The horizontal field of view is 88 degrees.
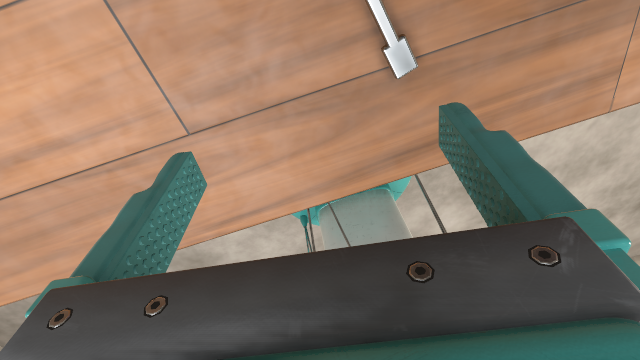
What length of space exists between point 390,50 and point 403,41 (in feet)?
0.043

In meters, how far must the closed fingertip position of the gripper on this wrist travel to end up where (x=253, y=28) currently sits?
0.174

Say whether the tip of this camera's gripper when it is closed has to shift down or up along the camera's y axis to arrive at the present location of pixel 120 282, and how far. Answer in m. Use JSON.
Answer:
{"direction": "down", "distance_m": 0.037}

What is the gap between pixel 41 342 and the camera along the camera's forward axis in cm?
6.2

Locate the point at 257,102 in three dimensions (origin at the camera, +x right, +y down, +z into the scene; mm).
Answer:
(-59, -73, 314)

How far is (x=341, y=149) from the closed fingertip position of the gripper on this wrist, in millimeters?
210

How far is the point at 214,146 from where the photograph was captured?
13.20 inches

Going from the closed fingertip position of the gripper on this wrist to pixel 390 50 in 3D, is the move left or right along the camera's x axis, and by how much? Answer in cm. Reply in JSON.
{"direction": "right", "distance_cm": 6.5}

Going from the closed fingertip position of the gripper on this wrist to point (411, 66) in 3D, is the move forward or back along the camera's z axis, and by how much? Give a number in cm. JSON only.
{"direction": "forward", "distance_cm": 15.4}

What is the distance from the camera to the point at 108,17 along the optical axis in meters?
0.256

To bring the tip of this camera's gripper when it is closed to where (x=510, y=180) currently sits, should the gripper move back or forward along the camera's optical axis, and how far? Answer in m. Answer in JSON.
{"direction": "back", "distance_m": 0.059}

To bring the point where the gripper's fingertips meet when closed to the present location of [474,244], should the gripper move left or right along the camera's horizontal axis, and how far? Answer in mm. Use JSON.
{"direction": "right", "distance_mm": 31}

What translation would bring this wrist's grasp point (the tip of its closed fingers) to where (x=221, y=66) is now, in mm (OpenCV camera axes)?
(-83, -84, 138)

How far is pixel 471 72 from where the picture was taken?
0.327 meters

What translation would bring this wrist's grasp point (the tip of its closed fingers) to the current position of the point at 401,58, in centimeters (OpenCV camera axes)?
(7.6, -9.5, 14.8)

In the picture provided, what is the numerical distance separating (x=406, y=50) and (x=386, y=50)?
1.9cm

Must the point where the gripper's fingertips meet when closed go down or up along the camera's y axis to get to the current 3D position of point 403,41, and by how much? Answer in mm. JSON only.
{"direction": "up", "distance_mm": 107}

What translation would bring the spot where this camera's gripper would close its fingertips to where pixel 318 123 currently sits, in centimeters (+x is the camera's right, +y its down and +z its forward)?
(0.1, -4.3, 18.5)

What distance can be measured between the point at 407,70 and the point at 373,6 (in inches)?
2.61

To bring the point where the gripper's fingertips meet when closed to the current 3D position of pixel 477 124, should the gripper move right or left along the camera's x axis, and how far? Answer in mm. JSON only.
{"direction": "right", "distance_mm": 60}
